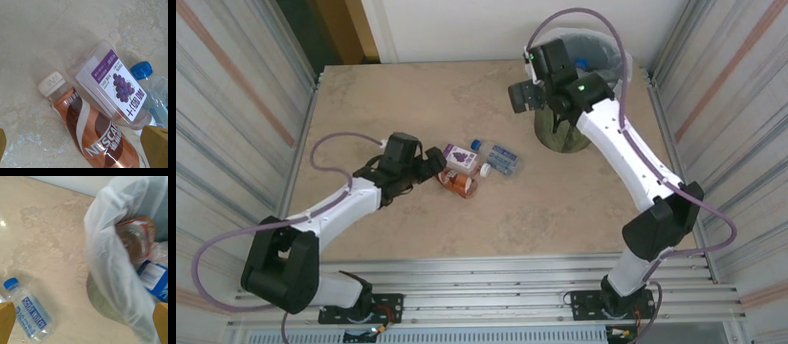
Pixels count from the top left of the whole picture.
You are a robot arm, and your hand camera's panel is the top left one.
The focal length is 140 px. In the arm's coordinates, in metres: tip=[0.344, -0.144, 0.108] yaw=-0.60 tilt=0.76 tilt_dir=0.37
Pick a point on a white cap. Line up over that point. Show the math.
White cap: pixel (52, 84)
Where the gripper would land: (38, 119)
Gap right in the image ≈ 0.006 m
Gap up in the image ≈ 0.042 m
Image right, in the arm's axes = (cos(yaw), sin(yaw)) = (cos(-0.60), sin(-0.60)) = (0.825, -0.565)
Image up, in the arm's axes = (-sin(yaw), cos(yaw)) = (0.565, 0.825)
Move = gap right × image right + gap up × image up = 0.006 × (0.825, -0.565) + 0.042 × (0.565, 0.825) = (0.029, 0.031) m
Target = tip + move = (0.344, -0.144) + (0.029, 0.031) = (0.373, -0.113) m
Distance to move = √(0.029² + 0.031²) = 0.042 m
Lined up already (within 0.02 m)? 0.042 ≥ 0.02, so no
